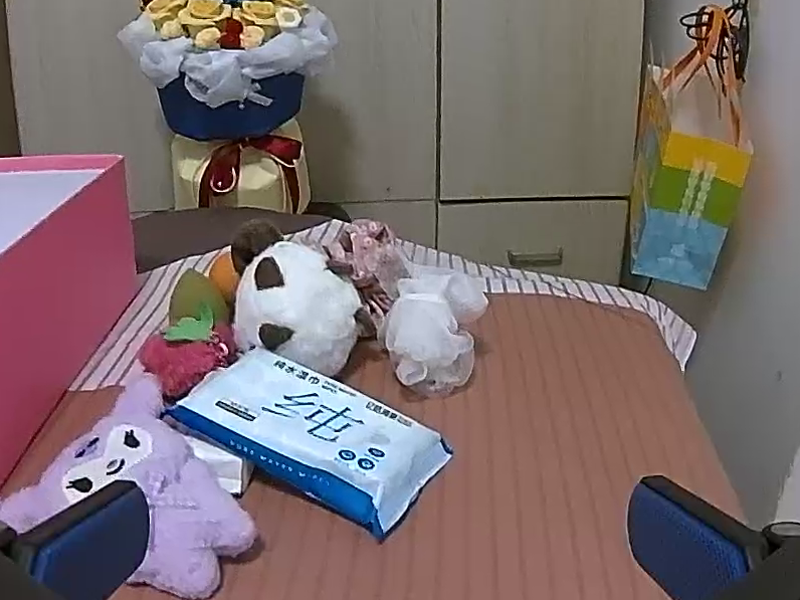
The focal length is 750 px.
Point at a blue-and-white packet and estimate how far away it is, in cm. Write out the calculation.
Pixel: (317, 434)
Opposite edges: (211, 374), (418, 491)
Apparent size = sqrt((418 - 211)^2 + (491 - 374)^2) = 238 px
Actual size: about 12.0 cm
Distance from the camera = focal length * actual size / apparent size = 750 * 12.0 / 238 = 37.8 cm
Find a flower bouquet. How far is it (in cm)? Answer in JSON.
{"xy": [238, 40], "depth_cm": 86.3}
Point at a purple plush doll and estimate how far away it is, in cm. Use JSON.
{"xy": [200, 526], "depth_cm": 29.9}
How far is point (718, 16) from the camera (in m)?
0.801
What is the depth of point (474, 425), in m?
0.417
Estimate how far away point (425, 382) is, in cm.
42.9
